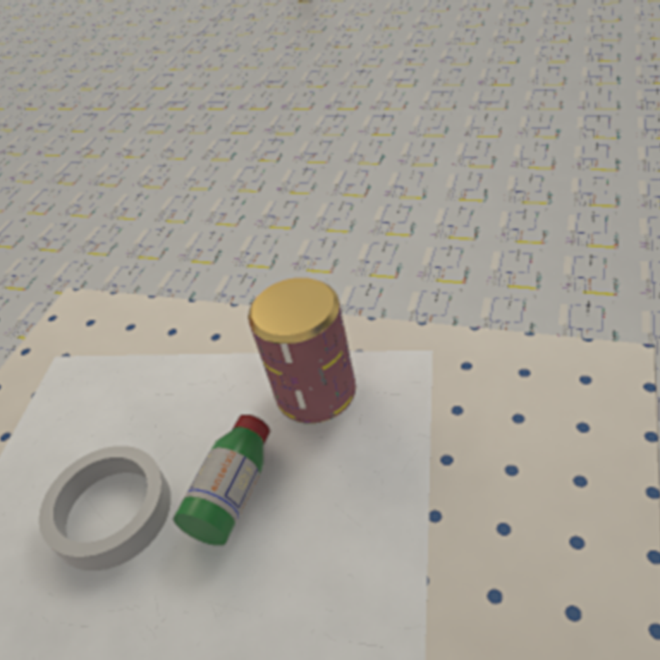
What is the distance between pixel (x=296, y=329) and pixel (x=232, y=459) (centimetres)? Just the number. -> 11.2
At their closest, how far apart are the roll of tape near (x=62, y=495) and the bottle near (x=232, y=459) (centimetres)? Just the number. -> 2.1
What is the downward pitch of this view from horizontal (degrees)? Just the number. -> 44
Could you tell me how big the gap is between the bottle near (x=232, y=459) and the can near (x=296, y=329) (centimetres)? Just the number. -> 2.5
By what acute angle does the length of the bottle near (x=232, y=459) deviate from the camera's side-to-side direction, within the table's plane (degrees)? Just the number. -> 70
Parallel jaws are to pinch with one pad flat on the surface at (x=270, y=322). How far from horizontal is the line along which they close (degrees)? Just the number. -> 89
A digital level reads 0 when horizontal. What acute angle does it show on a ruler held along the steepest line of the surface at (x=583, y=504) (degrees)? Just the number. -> 0
